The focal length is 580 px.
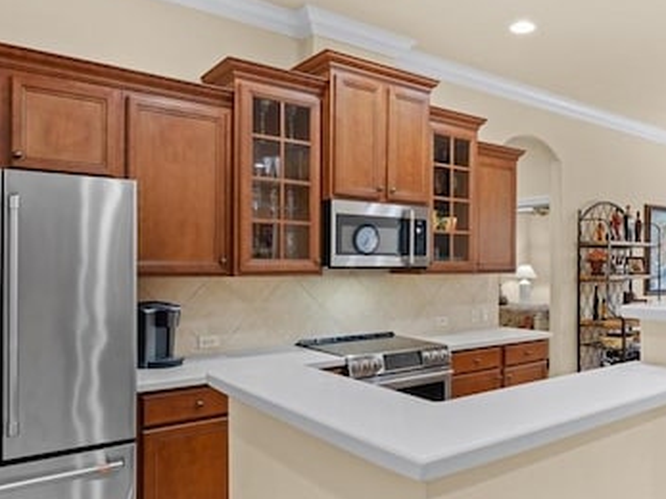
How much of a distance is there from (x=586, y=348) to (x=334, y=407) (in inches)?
187

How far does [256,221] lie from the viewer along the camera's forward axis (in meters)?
3.22

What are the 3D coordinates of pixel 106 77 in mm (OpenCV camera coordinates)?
(-994, -772, 2856)

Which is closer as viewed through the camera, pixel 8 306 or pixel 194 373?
pixel 8 306

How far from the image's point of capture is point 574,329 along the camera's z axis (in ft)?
16.9

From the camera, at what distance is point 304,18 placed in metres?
3.60

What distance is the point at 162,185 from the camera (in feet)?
9.84

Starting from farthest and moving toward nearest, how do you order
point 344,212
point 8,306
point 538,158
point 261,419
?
point 538,158, point 344,212, point 8,306, point 261,419

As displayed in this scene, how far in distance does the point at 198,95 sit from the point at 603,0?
2.31m

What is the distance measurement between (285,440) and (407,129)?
2.69 m

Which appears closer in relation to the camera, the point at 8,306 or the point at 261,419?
the point at 261,419

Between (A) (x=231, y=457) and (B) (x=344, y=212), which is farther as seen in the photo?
(B) (x=344, y=212)

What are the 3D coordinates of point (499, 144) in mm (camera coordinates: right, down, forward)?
(1367, -849, 4602)

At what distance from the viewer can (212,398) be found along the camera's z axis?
2.83 meters

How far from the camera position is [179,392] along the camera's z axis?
109 inches

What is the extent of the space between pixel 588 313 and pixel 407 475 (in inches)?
198

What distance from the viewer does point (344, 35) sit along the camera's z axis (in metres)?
3.74

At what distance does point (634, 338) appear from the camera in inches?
200

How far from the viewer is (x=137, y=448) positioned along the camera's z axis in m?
2.64

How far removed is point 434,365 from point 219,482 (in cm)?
133

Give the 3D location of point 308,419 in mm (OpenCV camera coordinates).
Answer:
(-40, 317, 1100)

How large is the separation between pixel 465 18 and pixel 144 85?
1.90 m

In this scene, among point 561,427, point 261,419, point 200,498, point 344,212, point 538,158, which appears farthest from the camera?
point 538,158
